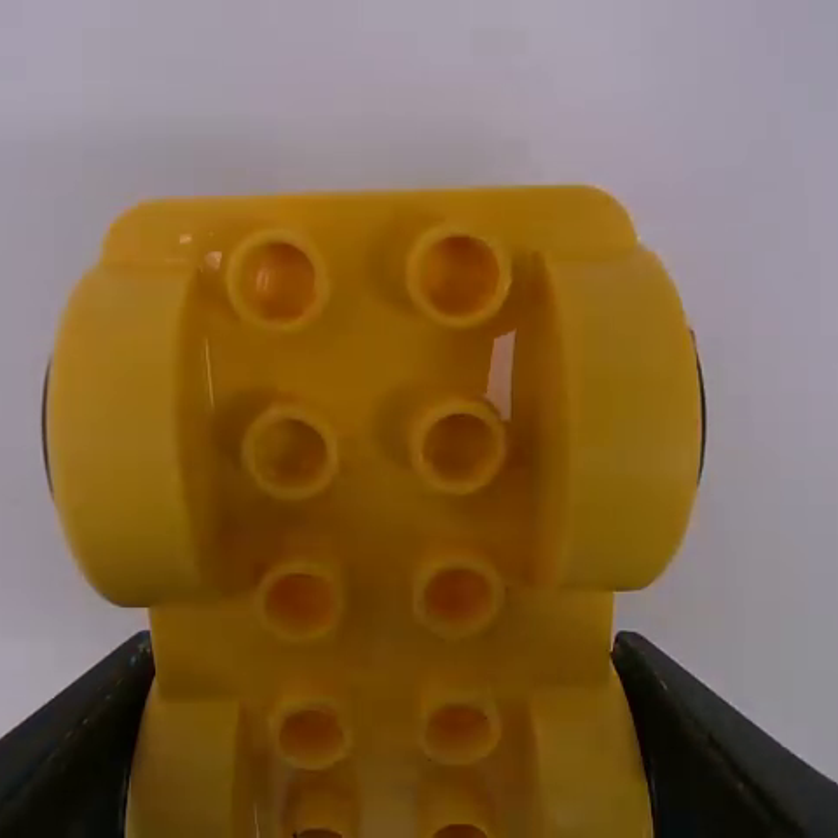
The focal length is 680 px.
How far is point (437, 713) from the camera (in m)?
0.069
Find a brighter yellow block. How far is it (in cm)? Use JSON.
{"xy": [379, 563], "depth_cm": 7.3}
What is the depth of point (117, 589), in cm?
6.6
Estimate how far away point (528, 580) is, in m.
0.073
